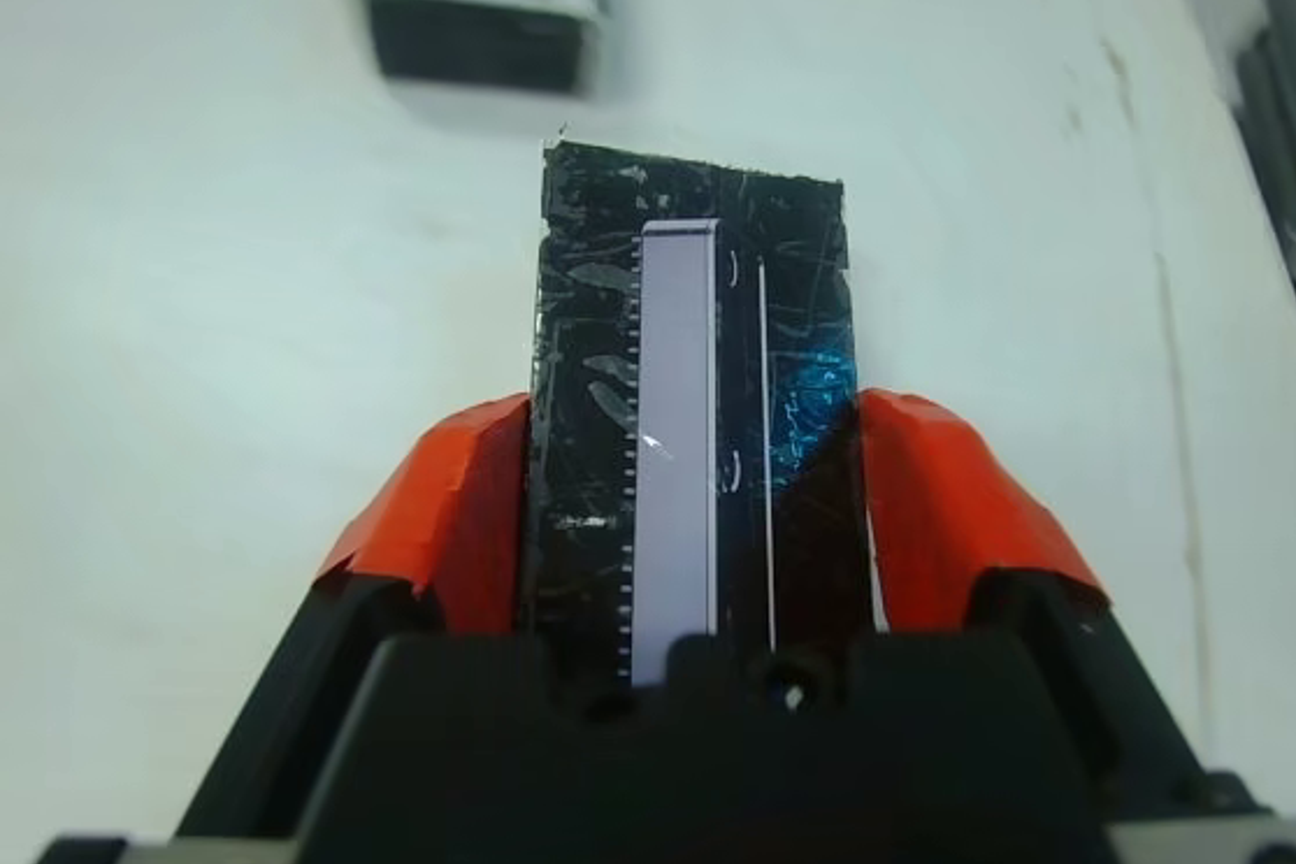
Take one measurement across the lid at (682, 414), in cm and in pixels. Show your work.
True size ≈ 5.4 cm
Endpoints: (532, 410), (855, 420)
Apparent size = √((855 − 532)² + (420 − 410)²) = 323 px
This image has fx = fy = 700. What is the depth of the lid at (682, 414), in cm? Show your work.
Depth = focal length × true size ÷ apparent size = 700 × 5.4 ÷ 323 = 11.7 cm
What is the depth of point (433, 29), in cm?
14.2
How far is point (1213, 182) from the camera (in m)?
0.201
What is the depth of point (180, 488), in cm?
12.6
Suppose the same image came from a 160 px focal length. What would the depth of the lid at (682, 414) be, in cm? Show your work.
Depth = focal length × true size ÷ apparent size = 160 × 5.4 ÷ 323 = 2.7 cm
